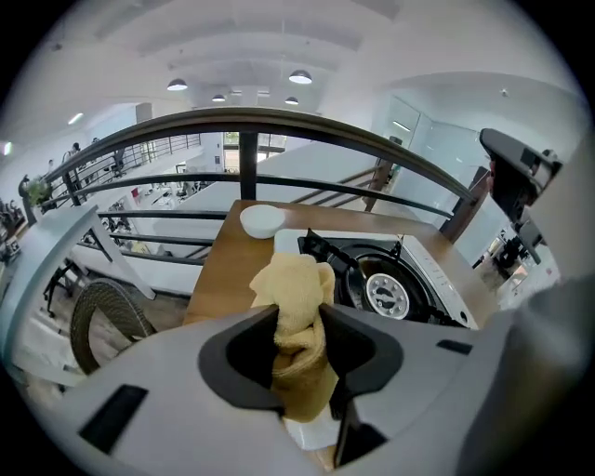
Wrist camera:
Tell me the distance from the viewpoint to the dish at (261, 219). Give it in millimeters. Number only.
336

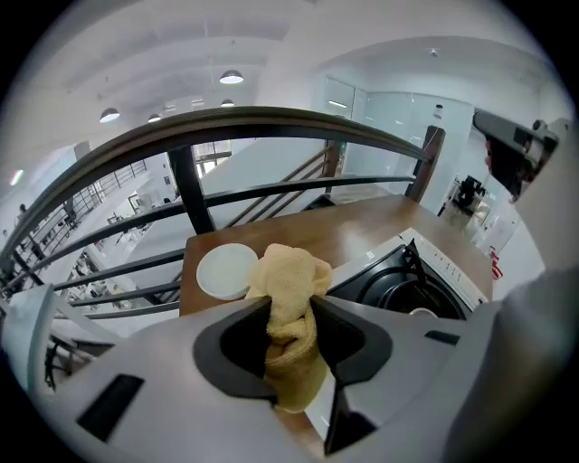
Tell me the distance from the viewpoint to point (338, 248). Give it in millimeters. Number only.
315

